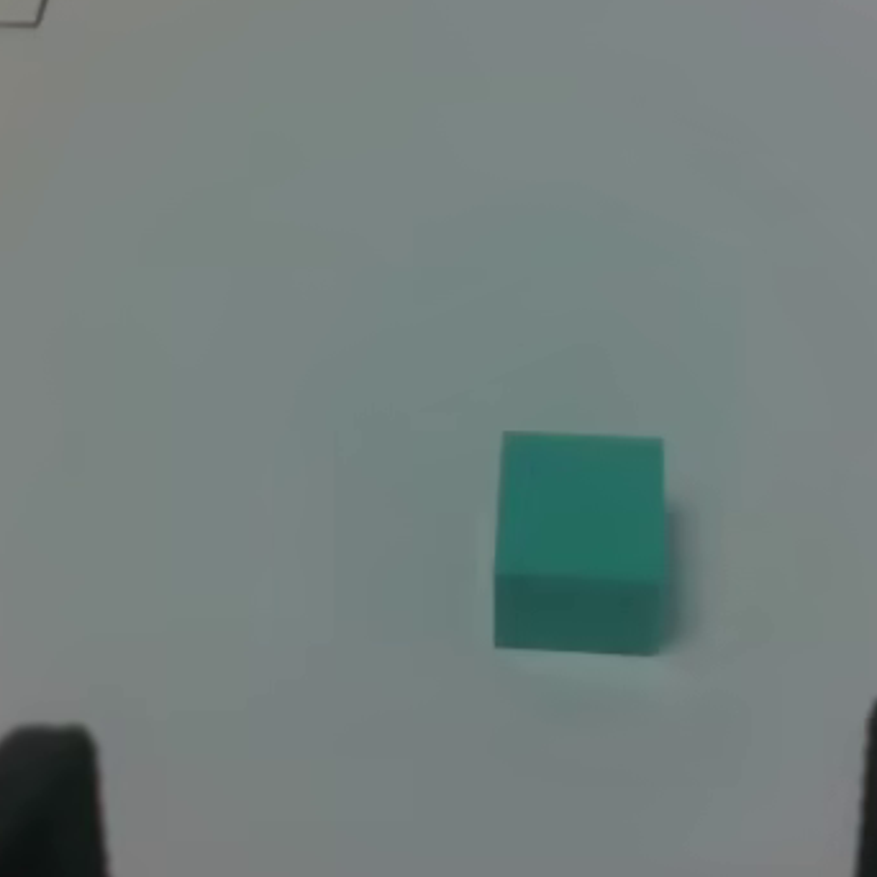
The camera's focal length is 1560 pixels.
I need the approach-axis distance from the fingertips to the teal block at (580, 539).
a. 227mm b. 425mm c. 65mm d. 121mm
a
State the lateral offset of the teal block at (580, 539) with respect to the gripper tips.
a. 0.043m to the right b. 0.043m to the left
a
